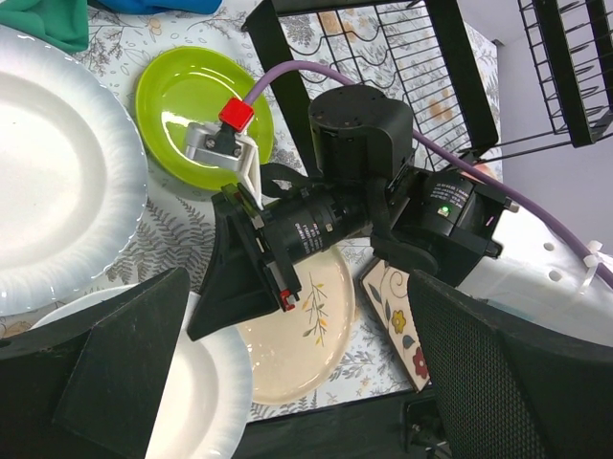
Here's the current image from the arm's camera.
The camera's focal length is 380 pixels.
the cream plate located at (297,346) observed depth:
436 millimeters.
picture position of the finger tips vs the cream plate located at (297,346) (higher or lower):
Higher.
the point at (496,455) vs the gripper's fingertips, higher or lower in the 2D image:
Lower.
